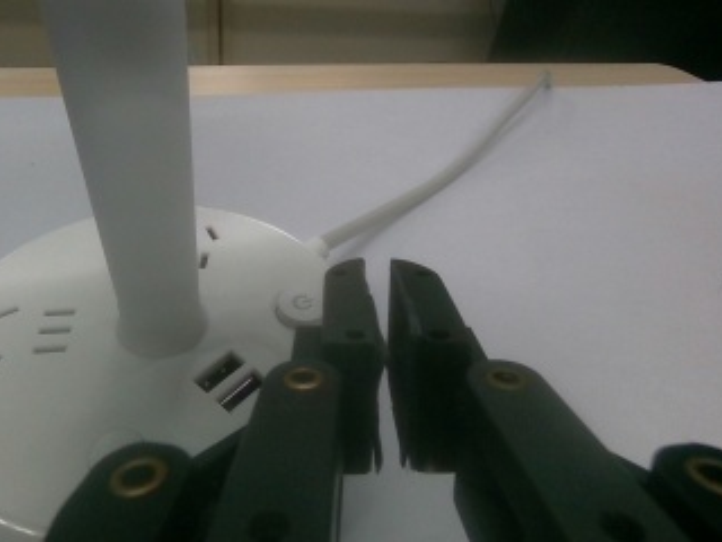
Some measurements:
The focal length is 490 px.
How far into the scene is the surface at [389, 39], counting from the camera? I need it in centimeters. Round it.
148
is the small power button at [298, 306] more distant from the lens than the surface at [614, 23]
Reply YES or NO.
NO
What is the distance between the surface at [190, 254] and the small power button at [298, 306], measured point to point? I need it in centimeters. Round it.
4
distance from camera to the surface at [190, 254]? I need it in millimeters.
113
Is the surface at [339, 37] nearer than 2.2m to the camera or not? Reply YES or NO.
YES
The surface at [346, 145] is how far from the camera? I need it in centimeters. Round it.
28
